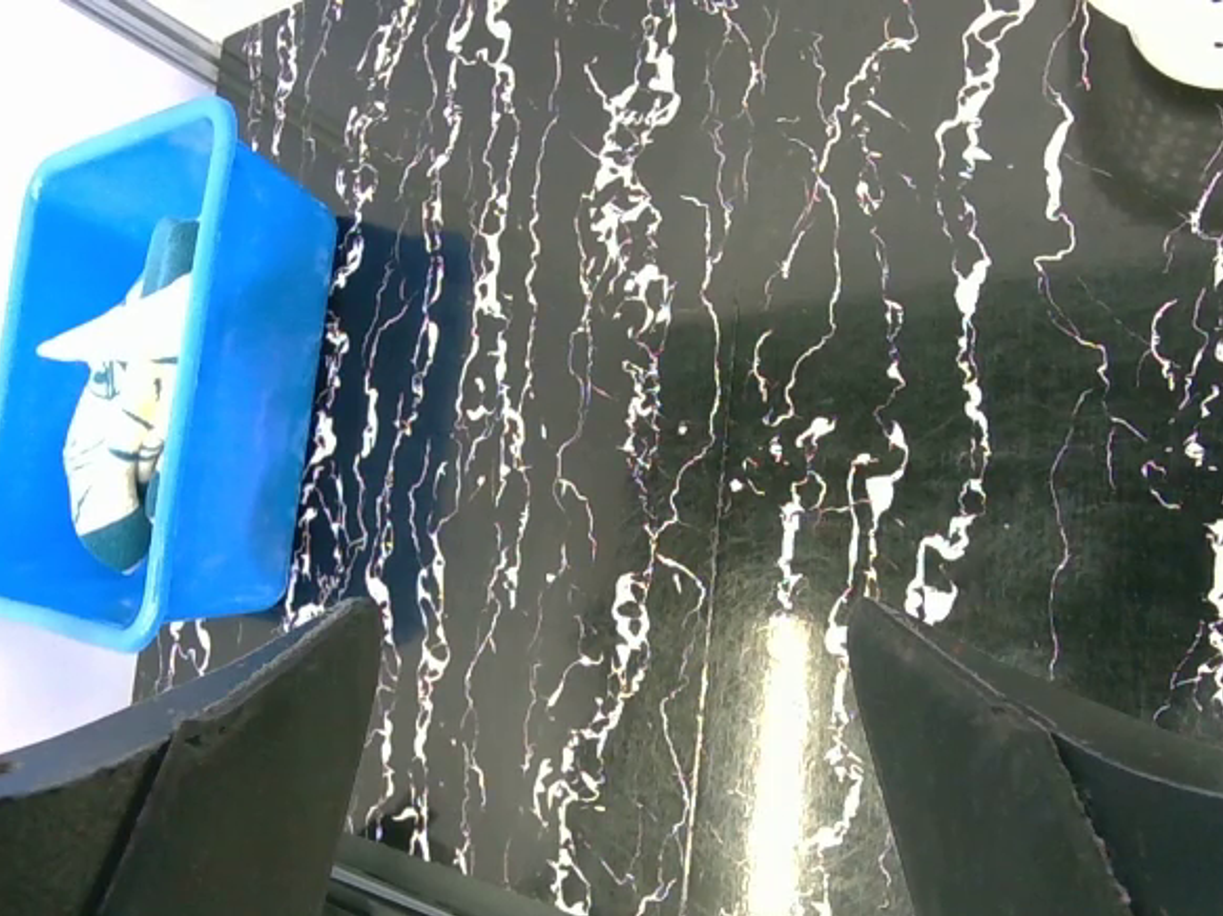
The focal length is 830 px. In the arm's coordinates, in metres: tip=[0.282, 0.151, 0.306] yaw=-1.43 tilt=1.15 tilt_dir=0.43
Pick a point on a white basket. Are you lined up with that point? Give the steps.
White basket: at (1209, 43)
Where the gripper would land, going straight down: (952, 653)
Error right in the image ≈ 0.132 m
Error up in the image ≈ 0.255 m
Image right, in the arm's axes = (cos(yaw), sin(yaw)) = (cos(-1.43), sin(-1.43)) = (0.140, -0.990)
Image up, in the arm's axes = (-sin(yaw), cos(yaw)) = (0.990, 0.140)
Move = error right · image right + error up · image up = 0.132 · (0.140, -0.990) + 0.255 · (0.990, 0.140) = (0.271, -0.095) m
Target = tip + move = (0.282, 0.151) + (0.271, -0.095) = (0.553, 0.056) m
Length of the move = √(0.271² + (-0.095)²) = 0.287 m
Lined up (within 0.02 m)? 0.287 ≥ 0.02, so no
